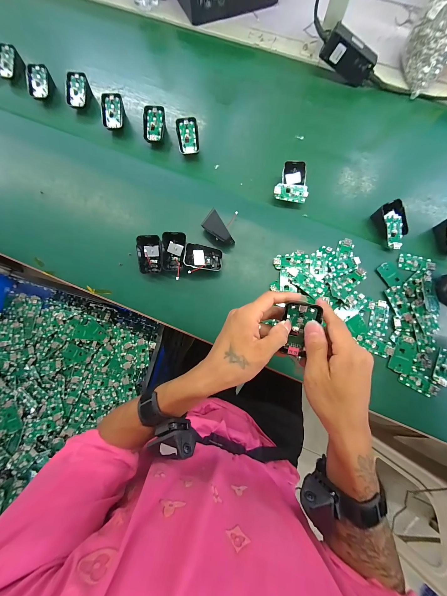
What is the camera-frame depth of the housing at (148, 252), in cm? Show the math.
Edges: (148, 235), (149, 273)
Actual size parallel to the image plane ≈ 7.1 cm
Size in the image = √((149 - 148)² + (273 - 235)²) = 38 px
Focal length ≈ 220 px
Distance from the camera = focal length · actual size / size in the image = 220 · 7.1 / 38 = 41.1 cm
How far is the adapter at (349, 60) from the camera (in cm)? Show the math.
Edges: (327, 37), (369, 75)
Actual size parallel to the image plane ≈ 12.1 cm
Size in the image = √((369 - 327)² + (75 - 37)²) = 57 px
Distance from the camera = focal length · actual size / size in the image = 220 · 12.1 / 57 = 46.7 cm
